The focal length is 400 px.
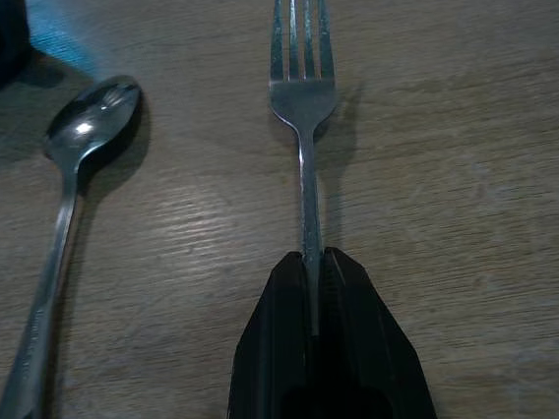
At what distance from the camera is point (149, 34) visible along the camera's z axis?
0.18 m

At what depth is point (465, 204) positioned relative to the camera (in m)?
0.12

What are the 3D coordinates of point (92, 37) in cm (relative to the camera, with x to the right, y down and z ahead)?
(-8.9, -8.2, 18.6)

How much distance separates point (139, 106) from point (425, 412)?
0.14 m

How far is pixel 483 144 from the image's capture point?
0.422ft

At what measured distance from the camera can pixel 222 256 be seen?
117 mm

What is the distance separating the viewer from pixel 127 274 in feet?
0.38

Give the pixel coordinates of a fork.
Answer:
(304, 97)

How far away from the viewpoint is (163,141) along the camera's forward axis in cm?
14.3

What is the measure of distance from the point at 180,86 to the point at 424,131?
0.09 m

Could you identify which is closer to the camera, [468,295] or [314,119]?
[468,295]

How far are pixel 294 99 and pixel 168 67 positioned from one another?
0.219 ft

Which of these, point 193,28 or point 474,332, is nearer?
point 474,332

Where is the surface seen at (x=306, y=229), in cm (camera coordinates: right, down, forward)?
(0.8, 0.6, 11.3)

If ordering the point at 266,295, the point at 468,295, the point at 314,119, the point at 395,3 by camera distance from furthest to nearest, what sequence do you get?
the point at 395,3 → the point at 314,119 → the point at 468,295 → the point at 266,295

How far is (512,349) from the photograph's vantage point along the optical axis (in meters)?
0.10

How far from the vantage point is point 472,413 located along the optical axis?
3.60 inches

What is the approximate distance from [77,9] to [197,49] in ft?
0.27
